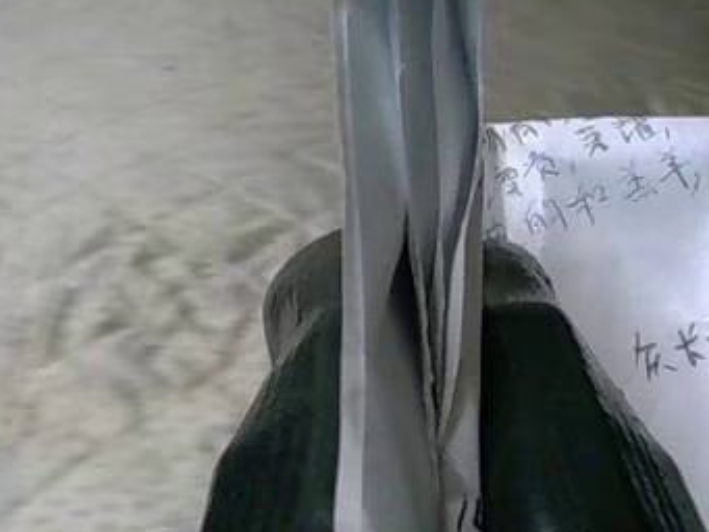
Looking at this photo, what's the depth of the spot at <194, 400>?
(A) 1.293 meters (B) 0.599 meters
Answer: B
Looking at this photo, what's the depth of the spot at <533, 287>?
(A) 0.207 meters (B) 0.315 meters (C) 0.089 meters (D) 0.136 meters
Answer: C
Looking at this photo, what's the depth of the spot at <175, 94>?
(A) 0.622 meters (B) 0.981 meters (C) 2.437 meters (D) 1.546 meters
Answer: B
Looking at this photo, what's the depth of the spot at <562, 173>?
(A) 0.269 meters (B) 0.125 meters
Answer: B
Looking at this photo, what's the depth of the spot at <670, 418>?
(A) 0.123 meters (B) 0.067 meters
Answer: A
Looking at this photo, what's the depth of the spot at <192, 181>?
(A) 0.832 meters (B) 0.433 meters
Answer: A
